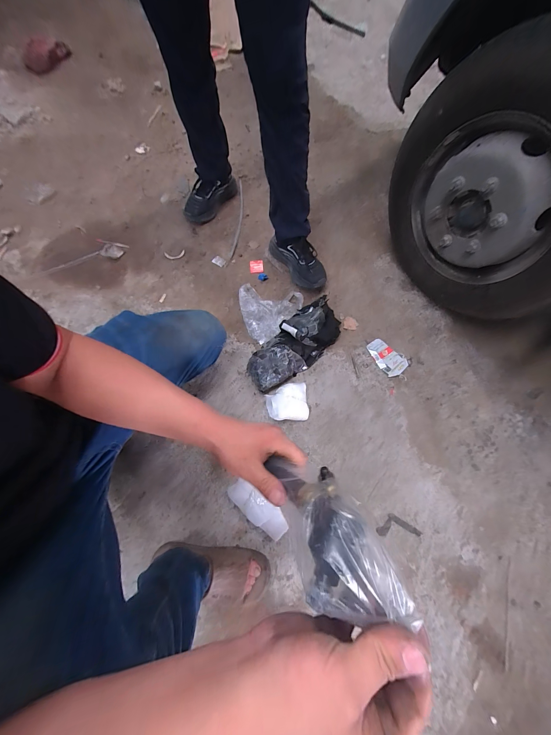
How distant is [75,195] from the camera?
93.0cm

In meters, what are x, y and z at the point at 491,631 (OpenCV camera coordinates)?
(0.521, 0.639, 0.646)

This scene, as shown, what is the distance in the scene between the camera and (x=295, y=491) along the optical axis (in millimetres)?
278

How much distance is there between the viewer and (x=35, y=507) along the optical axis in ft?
0.956

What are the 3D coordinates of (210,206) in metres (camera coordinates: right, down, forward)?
(-0.228, -0.570, 0.945)

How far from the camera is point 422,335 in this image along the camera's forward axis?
2.936ft

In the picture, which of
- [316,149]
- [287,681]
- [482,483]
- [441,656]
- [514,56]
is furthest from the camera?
[316,149]

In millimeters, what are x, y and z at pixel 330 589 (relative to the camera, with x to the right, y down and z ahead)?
(45, 182, 220)

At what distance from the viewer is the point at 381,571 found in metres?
0.201

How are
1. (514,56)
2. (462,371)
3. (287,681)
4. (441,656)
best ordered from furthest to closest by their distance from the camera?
(462,371), (441,656), (514,56), (287,681)

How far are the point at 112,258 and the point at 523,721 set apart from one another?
161.1 cm

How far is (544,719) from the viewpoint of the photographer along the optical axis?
23.17 inches

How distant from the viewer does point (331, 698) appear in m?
0.152

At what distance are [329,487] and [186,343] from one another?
0.435 meters

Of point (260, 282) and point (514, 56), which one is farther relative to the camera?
point (260, 282)

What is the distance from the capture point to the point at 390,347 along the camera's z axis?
866 millimetres

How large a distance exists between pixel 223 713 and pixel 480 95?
3.304ft

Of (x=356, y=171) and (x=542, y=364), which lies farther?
(x=356, y=171)

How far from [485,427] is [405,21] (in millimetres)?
1092

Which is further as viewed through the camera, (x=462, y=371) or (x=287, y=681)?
(x=462, y=371)

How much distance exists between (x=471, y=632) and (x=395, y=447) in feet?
1.445

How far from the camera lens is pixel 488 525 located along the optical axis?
0.728 m

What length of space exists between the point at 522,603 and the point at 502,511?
0.683 ft
